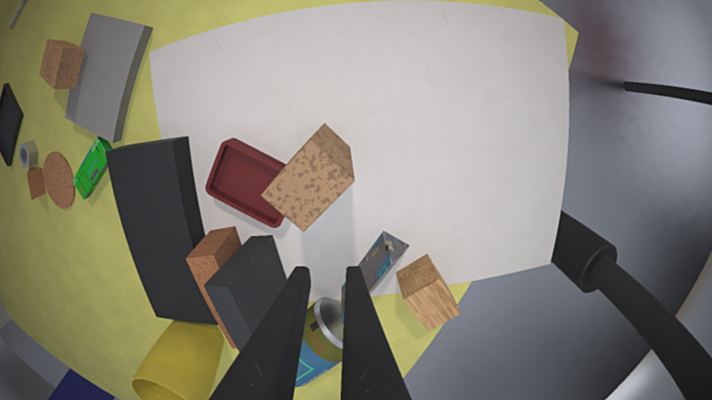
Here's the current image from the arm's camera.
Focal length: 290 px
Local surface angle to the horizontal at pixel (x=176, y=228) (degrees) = 0
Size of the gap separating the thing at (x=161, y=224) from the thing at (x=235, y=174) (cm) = 2.1
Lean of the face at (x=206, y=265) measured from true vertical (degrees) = 90
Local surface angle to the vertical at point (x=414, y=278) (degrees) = 0
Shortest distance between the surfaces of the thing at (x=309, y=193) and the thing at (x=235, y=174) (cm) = 0.7
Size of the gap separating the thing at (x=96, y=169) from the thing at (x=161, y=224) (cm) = 1.5
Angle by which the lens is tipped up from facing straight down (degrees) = 20
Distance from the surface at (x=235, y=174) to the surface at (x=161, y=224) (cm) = 10.0
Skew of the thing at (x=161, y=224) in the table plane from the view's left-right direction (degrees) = 90
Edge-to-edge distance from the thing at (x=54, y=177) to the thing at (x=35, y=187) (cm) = 0.7
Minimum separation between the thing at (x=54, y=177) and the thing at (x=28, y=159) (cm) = 2.6
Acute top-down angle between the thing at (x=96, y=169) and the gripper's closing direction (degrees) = 33
